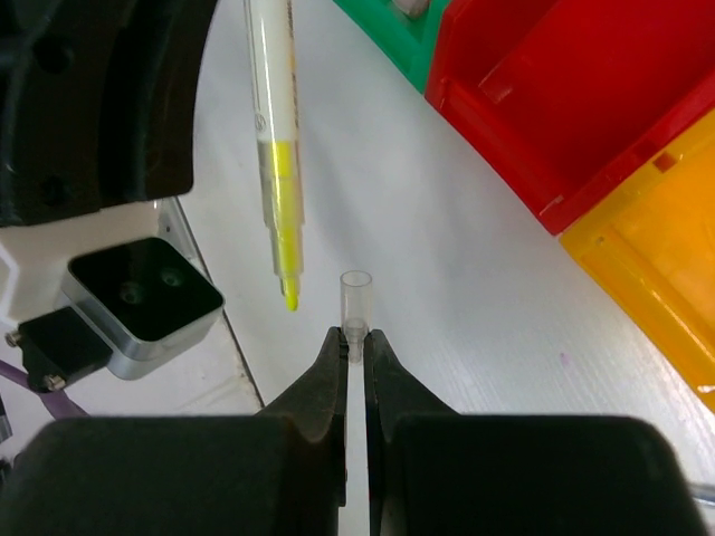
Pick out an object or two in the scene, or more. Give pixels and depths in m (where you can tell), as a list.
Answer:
- red bin [581, 78]: 0.258 m
- green bin [393, 38]: 0.275 m
- small clear cap [355, 295]
- yellow bin [659, 257]: 0.244 m

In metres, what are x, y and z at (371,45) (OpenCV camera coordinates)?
(0.006, -0.168, 0.326)

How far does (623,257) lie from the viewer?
8.68 inches

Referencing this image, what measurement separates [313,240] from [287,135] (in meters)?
0.272

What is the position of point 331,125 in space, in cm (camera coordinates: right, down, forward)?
(-2.5, -11.5, 34.8)

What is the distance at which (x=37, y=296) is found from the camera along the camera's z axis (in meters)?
0.135

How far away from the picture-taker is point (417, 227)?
32.0 cm

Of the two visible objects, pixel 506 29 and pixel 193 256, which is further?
pixel 193 256

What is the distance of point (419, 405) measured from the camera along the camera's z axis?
0.082 metres

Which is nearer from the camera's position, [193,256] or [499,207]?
[499,207]

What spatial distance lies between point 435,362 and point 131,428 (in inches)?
11.89

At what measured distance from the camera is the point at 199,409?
448 millimetres

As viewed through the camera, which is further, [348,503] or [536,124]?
[348,503]

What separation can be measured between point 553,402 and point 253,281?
0.868ft

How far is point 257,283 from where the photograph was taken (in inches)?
15.75

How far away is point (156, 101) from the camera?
0.120 m

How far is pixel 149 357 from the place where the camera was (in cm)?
14.2

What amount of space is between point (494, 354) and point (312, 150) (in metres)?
0.212
